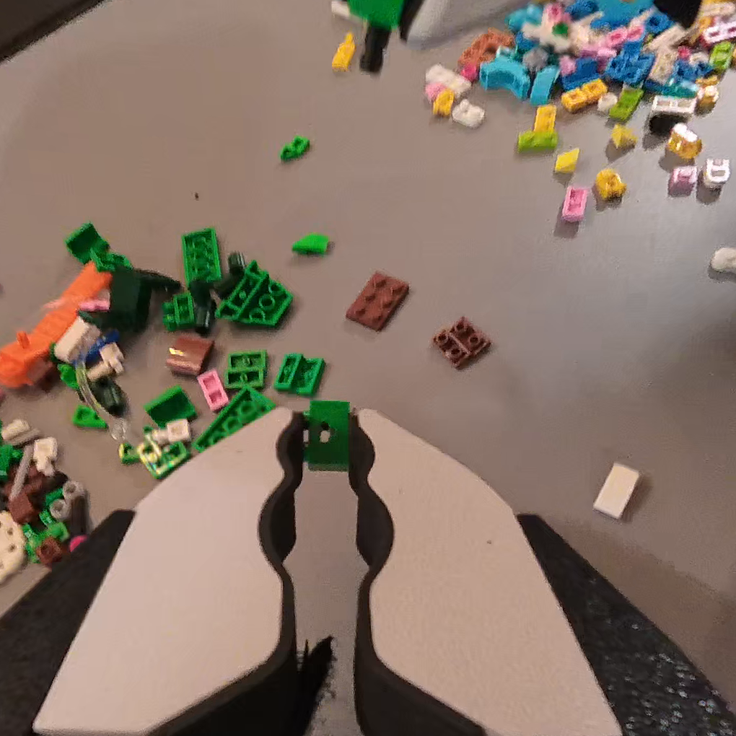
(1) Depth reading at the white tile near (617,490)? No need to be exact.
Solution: It's about 7 in away.
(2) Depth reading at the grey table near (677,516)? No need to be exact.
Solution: It's about 7 in away.
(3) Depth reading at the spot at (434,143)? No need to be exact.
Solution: It's about 12 in away.
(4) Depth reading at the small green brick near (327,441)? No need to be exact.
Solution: It's about 5 in away.
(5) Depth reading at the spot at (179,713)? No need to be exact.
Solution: It's about 2 in away.
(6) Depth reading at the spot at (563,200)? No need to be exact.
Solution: It's about 10 in away.
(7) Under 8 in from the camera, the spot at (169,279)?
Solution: No.
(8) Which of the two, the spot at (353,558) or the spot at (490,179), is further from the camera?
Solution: The spot at (490,179) lies farther out.
